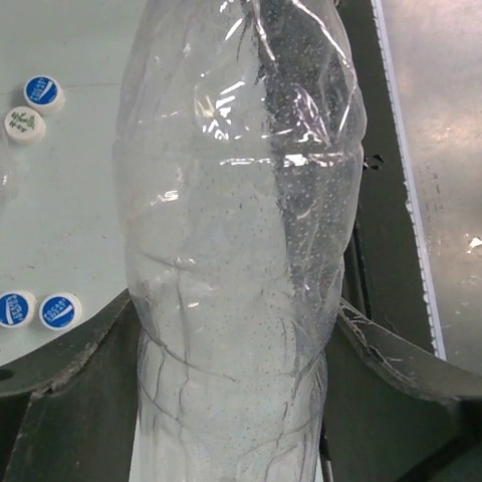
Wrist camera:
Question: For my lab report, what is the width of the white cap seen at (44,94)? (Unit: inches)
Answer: approximately 1.2 in

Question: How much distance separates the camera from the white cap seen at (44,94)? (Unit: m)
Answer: approximately 0.355 m

